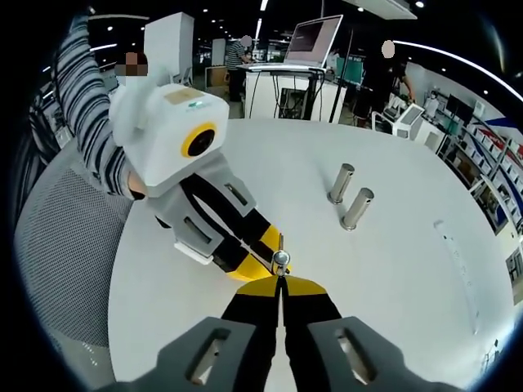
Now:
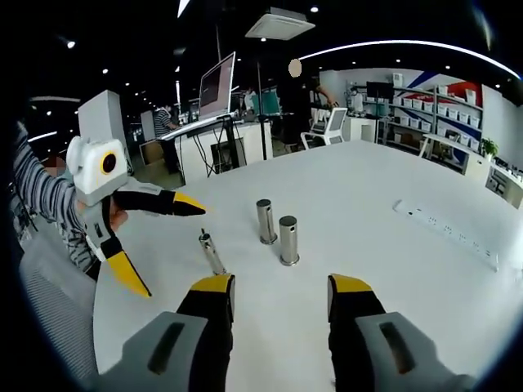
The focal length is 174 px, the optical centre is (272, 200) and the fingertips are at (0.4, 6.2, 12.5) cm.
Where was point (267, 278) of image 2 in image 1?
[326, 232]
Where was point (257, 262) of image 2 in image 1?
[320, 215]
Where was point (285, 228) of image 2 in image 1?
[363, 197]
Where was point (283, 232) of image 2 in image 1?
[359, 200]
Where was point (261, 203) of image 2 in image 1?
[346, 166]
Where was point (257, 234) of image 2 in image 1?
[325, 189]
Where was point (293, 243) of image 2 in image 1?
[360, 213]
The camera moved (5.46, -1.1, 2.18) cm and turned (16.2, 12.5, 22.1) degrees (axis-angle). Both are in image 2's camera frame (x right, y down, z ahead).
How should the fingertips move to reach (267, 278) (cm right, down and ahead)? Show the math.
Same point in image 1: (326, 232)
Lens distortion: too large to triangulate
Estimated depth ≈ 19.6 cm
Right of the camera ≈ -0.5 cm
Down from the camera ≈ 9.5 cm
From the fingertips = (right, down, depth) − fingertips = (-0.5, 9.5, 19.6) − (0.4, 6.2, 12.5) = (-0.9, 3.3, 7.1) cm
Is that point where the fingertips would close? no
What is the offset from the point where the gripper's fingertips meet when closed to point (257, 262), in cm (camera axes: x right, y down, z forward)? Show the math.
Same point in image 1: (320, 215)
Lens distortion: too large to triangulate
Estimated depth ≈ 21.9 cm
Right of the camera ≈ -2.0 cm
Down from the camera ≈ 8.3 cm
From the fingertips = (right, down, depth) − fingertips = (-2.0, 8.3, 21.9) − (0.4, 6.2, 12.5) = (-2.4, 2.1, 9.4) cm
Is that point where the fingertips would close? no
